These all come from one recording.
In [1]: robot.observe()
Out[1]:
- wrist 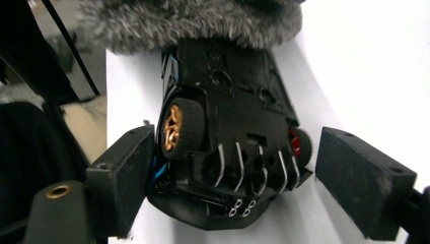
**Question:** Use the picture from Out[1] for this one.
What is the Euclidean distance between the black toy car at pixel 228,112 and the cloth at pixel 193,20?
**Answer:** Looks like 5 centimeters.

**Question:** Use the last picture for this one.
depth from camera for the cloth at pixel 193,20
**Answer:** That's 9 centimeters.

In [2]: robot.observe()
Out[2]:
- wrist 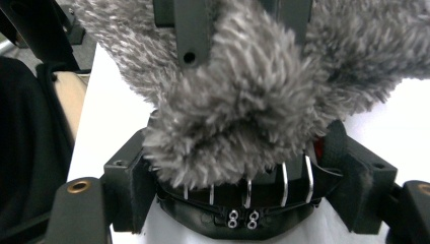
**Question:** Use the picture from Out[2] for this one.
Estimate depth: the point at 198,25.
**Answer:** About 5 centimeters from the camera.

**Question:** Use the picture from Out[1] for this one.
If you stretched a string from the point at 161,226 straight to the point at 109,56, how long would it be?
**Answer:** The distance is about 14 centimeters.

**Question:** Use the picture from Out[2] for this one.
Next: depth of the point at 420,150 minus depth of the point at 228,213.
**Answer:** It's 4 centimeters farther away.

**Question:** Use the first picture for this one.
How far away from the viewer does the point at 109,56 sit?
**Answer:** The depth is 18 centimeters.

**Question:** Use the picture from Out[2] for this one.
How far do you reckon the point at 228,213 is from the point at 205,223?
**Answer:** The distance is about 1 centimeter.

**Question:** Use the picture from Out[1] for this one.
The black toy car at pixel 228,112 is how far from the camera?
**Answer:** About 8 centimeters from the camera.

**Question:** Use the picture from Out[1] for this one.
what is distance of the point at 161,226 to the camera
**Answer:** I'd estimate 11 centimeters.

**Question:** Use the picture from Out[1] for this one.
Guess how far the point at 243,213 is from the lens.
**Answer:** I'd say 8 centimeters.

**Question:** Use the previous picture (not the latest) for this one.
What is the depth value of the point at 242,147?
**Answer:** 7 centimeters or so.

